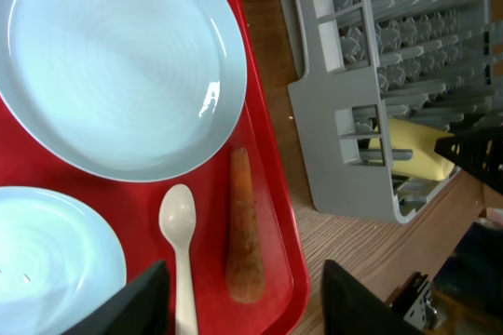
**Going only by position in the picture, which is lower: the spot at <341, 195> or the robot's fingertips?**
the robot's fingertips

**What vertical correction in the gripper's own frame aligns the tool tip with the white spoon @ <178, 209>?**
7.0 cm down

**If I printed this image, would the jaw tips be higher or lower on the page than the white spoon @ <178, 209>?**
lower

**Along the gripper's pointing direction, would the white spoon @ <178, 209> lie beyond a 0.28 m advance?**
no

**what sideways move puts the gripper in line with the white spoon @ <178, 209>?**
5.8 cm to the left

